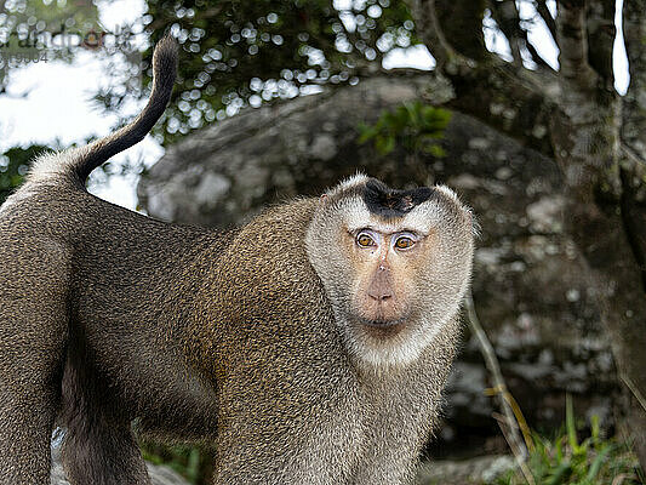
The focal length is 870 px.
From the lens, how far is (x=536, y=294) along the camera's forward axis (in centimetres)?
650

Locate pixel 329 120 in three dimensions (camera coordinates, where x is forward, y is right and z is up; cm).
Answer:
(715, 5, 100)

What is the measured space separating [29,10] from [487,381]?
4016mm

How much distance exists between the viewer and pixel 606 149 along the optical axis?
438cm

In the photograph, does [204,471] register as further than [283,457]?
Yes

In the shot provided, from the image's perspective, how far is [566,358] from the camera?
6397mm

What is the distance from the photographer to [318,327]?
3020 mm

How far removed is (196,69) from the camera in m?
5.56

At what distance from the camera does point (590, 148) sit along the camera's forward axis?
4401mm

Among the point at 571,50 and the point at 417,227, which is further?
the point at 571,50

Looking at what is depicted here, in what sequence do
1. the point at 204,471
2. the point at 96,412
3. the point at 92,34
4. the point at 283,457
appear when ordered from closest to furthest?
the point at 283,457 < the point at 96,412 < the point at 92,34 < the point at 204,471

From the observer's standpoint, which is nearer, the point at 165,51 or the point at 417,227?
the point at 417,227

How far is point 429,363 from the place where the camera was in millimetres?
3355

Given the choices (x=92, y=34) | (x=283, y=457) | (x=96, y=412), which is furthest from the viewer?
(x=92, y=34)

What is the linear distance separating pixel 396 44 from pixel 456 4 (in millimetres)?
1257

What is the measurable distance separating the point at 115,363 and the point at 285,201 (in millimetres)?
974

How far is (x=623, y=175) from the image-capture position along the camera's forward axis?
4515 mm

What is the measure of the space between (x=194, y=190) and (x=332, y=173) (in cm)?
110

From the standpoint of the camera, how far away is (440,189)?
330cm

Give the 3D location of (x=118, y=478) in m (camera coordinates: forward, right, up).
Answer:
(3.94, -0.92, -1.06)

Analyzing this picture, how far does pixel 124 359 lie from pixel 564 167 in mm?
2427

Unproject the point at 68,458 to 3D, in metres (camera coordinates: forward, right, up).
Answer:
(3.91, -1.14, -0.97)

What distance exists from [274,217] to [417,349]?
78 centimetres
